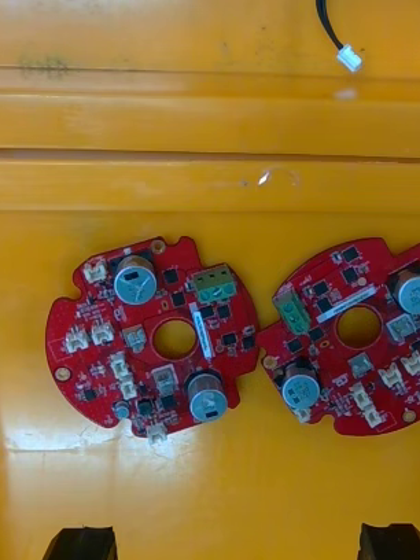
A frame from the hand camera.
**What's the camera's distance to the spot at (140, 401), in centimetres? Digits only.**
24.2

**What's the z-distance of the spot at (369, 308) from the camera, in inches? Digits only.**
9.1

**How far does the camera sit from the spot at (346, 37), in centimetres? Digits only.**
19.8

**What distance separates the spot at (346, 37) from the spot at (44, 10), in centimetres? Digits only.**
11.0

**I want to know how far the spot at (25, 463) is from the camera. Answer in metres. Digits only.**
0.274

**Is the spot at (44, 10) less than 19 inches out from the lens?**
yes

